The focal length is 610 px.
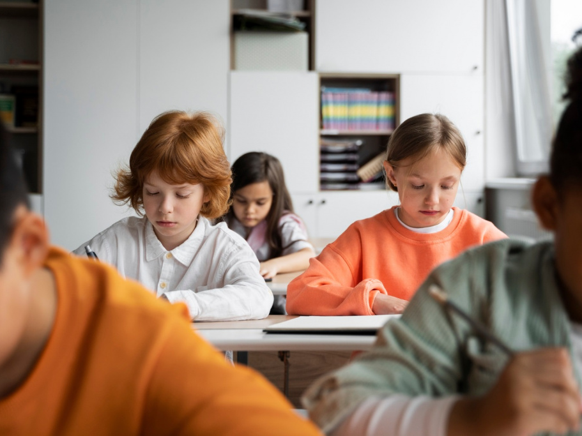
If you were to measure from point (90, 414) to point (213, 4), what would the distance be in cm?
415

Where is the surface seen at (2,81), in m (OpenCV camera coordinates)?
(-2.25, -1.07, 4.82)

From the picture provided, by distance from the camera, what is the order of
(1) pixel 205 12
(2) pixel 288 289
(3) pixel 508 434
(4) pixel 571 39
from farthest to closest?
(1) pixel 205 12, (2) pixel 288 289, (4) pixel 571 39, (3) pixel 508 434

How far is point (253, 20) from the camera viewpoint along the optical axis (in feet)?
14.1

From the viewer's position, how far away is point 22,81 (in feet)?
15.9

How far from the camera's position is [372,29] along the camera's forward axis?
4477mm

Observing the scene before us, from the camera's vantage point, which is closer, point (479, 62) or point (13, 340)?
point (13, 340)

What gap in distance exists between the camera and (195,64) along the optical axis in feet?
14.5

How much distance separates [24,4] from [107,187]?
4.75ft

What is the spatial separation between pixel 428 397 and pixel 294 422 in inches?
6.0

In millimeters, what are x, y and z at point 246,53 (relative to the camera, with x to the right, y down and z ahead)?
(-316, -1180, 4402)

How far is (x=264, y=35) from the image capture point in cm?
436

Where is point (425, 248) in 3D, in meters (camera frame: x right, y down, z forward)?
(0.40, 0.09, 1.79)

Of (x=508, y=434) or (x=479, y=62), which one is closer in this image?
(x=508, y=434)

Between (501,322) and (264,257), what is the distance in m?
2.38

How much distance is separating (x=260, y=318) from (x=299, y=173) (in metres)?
3.03

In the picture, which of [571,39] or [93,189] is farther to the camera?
[93,189]

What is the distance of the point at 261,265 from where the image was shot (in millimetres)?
2556

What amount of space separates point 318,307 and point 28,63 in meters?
3.84

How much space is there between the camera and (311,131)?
452cm

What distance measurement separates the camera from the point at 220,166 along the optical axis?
179cm

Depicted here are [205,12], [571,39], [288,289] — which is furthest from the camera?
[205,12]

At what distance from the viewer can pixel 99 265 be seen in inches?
27.2
